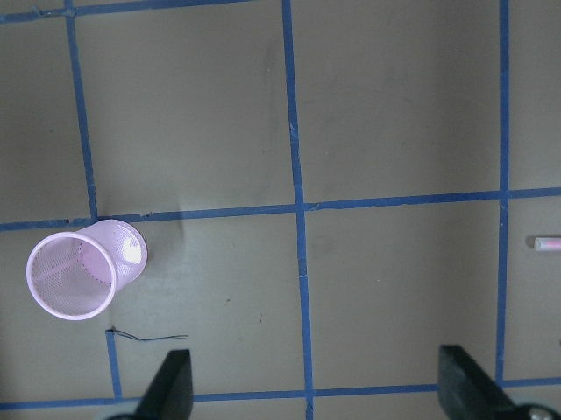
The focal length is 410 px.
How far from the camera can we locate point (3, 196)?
0.49 m

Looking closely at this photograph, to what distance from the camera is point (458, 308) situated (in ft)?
1.63

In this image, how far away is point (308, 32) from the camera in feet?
1.48

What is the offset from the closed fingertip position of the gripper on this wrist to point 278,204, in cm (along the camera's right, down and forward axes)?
(-1.7, -6.4, 32.2)

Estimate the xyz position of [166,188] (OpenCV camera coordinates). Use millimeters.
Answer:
(-136, -25, 483)

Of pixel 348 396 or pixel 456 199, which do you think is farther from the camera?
pixel 348 396

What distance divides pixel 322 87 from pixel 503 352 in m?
0.39

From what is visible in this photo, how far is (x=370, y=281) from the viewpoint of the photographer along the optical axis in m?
0.49

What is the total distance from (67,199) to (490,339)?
542 millimetres

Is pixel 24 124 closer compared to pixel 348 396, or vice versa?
pixel 24 124

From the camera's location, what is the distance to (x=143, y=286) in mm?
502

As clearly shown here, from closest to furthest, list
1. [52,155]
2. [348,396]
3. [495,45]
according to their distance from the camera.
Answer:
[495,45], [52,155], [348,396]

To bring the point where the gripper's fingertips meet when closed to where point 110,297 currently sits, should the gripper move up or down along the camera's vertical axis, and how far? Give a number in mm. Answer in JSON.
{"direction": "down", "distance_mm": 29}

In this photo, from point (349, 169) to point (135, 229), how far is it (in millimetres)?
264

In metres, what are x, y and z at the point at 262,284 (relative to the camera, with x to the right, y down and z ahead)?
(-0.024, 0.092, 0.498)

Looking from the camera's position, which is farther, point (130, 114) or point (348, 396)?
point (348, 396)

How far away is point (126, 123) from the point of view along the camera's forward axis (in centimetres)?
47.2

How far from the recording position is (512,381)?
0.51 m

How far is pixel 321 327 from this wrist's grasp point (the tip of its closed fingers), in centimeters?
35.7

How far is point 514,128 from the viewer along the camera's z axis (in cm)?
46.2

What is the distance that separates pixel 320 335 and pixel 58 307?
11.65 inches

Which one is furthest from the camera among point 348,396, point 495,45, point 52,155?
point 348,396

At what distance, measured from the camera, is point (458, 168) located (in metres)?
0.47

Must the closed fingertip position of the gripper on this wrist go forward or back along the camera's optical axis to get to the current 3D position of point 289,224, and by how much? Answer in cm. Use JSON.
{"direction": "forward", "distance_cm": 32.6}

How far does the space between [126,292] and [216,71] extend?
28.8cm

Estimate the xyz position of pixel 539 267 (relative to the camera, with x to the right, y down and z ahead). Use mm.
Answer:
(308, 69, 486)

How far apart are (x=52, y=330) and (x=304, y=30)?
0.48 metres
